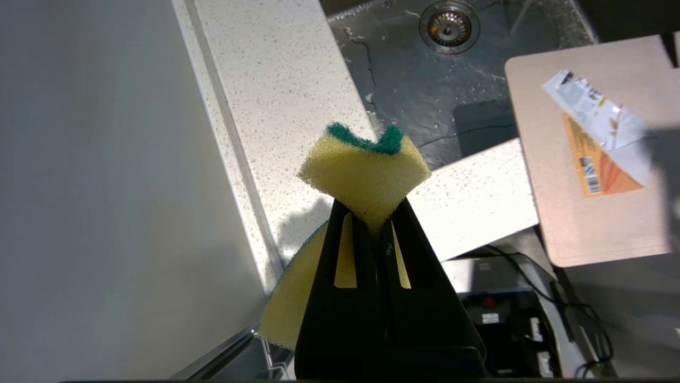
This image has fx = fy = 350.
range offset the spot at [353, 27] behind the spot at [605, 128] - 284 mm
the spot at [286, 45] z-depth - 424 mm
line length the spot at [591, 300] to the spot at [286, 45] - 1109 mm
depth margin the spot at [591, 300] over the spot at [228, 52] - 587 mm
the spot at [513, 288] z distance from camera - 1016 mm
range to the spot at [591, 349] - 988 mm
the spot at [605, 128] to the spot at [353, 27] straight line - 474 mm
